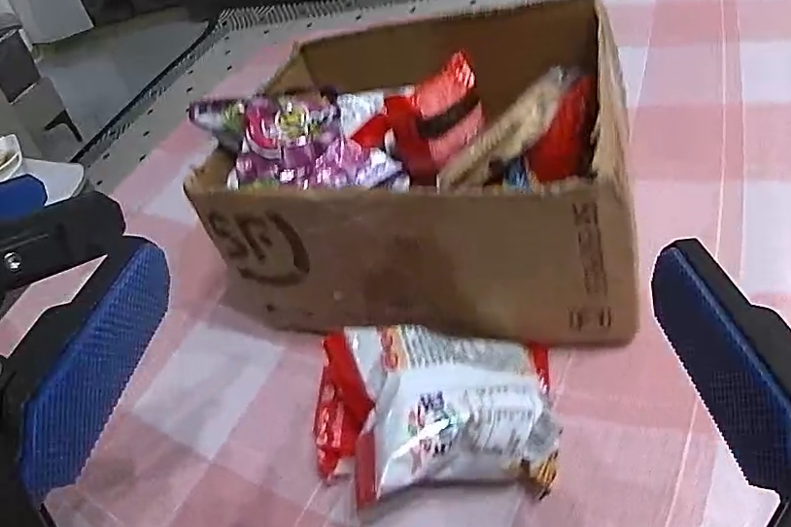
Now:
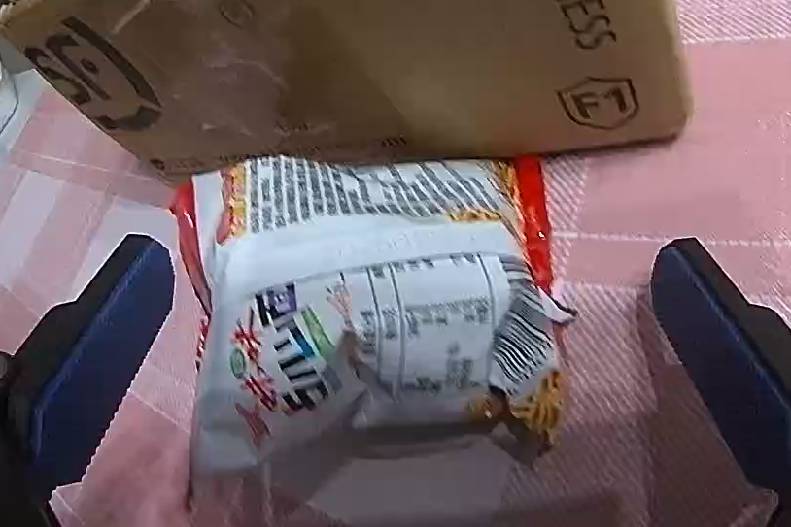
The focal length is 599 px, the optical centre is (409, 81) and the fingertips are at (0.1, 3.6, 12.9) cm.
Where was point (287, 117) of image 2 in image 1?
[402, 301]
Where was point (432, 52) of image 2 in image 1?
[509, 284]
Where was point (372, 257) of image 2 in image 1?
[480, 384]
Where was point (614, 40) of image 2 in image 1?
[606, 292]
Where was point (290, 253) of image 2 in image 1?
[437, 378]
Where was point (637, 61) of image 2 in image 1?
[616, 303]
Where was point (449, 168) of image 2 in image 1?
[501, 345]
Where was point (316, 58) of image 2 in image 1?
[440, 276]
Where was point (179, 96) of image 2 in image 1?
[329, 275]
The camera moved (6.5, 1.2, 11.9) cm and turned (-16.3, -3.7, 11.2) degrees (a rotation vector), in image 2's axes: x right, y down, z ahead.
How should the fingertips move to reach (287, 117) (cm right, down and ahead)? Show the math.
Match in image 1: (402, 301)
Lens distortion: small
Corrected for the turn = (402, 301) rotated by (16.3, 3.7, -11.2) degrees = (464, 117)
Disparity in x = 464 - 287 = 177 px
Pixels from centre = 464 - 409 = 55 px
Depth = (focal length · move right - pixels from centre · move ahead) / disparity = (599 · 6.5 - 55 · 11.9) / 177 = (3893.5 - 654.5) / 177 = 3239 / 177 = 18.3 cm
Right of the camera = (x - centre x) · depth / focal length = (287 - 409) · 18.3 / 599 = -3.7 cm
Down from the camera = (y - centre y) · depth / focal length = (117 - 81) · 18.3 / 599 = 1.1 cm
Offset = (right, down, depth) - fingertips = (-3.7, 1.1, 18.3) - (0.1, 3.6, 12.9) = (-3.8, -2.5, 5.4) cm
Between the fingers? no
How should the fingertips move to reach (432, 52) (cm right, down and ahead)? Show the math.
Match in image 1: (509, 284)
Lens distortion: too large to triangulate
Estimated depth ≈ 14.0 cm
Right of the camera = (x - centre x) · depth / focal length = (432 - 409) · 14.0 / 599 = 0.5 cm
Down from the camera = (y - centre y) · depth / focal length = (52 - 81) · 14.0 / 599 = -0.7 cm
Offset = (right, down, depth) - fingertips = (0.5, -0.7, 14.0) - (0.1, 3.6, 12.9) = (0.4, -4.3, 1.1) cm
Between the fingers? no
